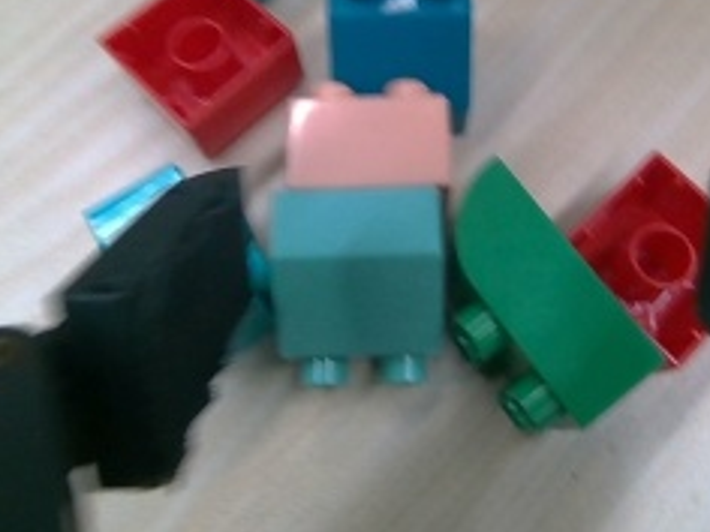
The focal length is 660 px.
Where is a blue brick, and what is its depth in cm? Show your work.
Position in the image: (398, 28)
Opposite edges: (329, 40), (470, 40)
Apparent size = 470 - 329 = 141 px
Physical size ~ 3.1 cm
Depth = focal length * physical size / apparent size = 660 * 3.1 / 141 = 14.5 cm
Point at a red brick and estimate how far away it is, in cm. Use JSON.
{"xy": [654, 247], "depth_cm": 13.4}
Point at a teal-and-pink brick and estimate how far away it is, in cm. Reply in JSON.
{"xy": [365, 229], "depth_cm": 12.1}
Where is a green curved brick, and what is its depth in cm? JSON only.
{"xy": [546, 281], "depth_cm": 11.8}
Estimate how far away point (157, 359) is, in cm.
6.9
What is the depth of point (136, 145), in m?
0.162
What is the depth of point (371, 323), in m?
0.123
